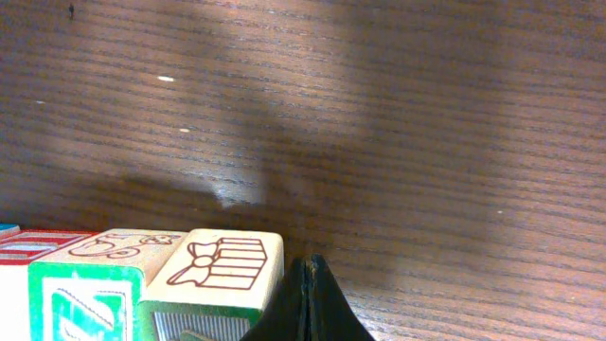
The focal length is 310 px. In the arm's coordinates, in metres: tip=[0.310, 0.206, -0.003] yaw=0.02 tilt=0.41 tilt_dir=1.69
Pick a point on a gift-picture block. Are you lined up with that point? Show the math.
Gift-picture block: at (26, 245)
Where the gripper would land: (300, 272)
Gap right in the image ~ -0.077 m
Gap up in the image ~ 0.013 m
Image right, in the arm's axes = (cos(yaw), sin(yaw)) = (cos(0.02), sin(0.02)) = (1.000, 0.020)
Image up, in the arm's axes = (-sin(yaw), cos(yaw)) = (-0.020, 1.000)
Move = gap right * image right + gap up * image up = -0.077 * (1.000, 0.020) + 0.013 * (-0.020, 1.000) = (-0.077, 0.011) m
New position = tip + move = (0.310, 0.206) + (-0.077, 0.011) = (0.233, 0.217) m
Distance to move = sqrt((-0.077)**2 + 0.011**2) = 0.078 m
Lined up (within 0.02 m)? 0.078 >= 0.02, so no
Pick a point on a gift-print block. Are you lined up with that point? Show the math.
Gift-print block: at (204, 299)
Where the gripper would land: (300, 272)
Gap right in the image ~ -0.020 m
Gap up in the image ~ 0.006 m (measured parallel to the ground, though from here the point appears below the landing spot)
Image right, in the arm's axes = (cos(yaw), sin(yaw)) = (cos(0.02), sin(0.02)) = (1.000, 0.020)
Image up, in the arm's axes = (-sin(yaw), cos(yaw)) = (-0.020, 1.000)
Move = gap right * image right + gap up * image up = -0.020 * (1.000, 0.020) + 0.006 * (-0.020, 1.000) = (-0.020, 0.006) m
New position = tip + move = (0.310, 0.206) + (-0.020, 0.006) = (0.290, 0.212) m
Distance to move = sqrt((-0.020)**2 + 0.006**2) = 0.021 m
Lined up (within 0.02 m)? 0.021 >= 0.02, so no
